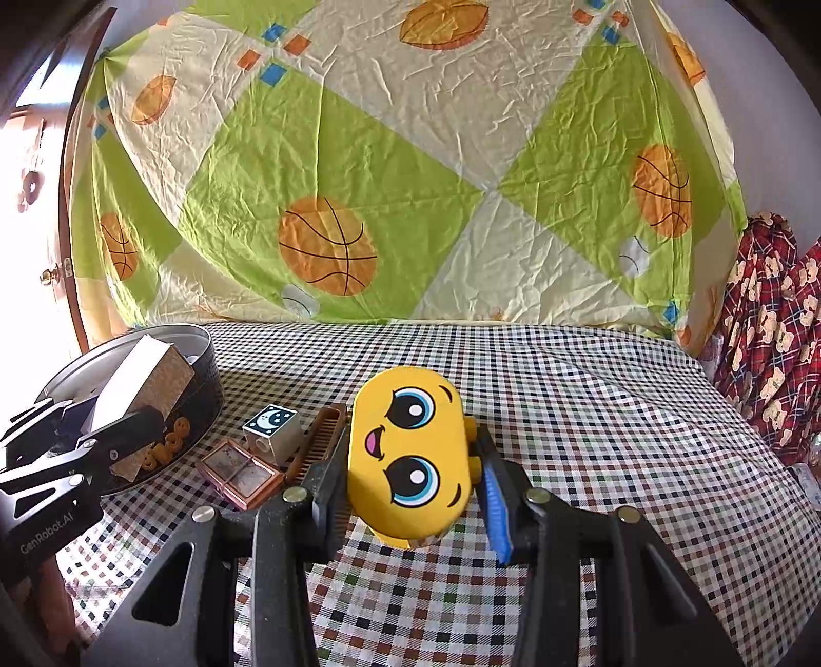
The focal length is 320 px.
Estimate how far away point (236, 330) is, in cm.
49.3
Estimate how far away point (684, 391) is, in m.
0.295
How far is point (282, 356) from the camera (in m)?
0.403
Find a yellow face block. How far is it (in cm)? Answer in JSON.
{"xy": [409, 471], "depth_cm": 9.0}
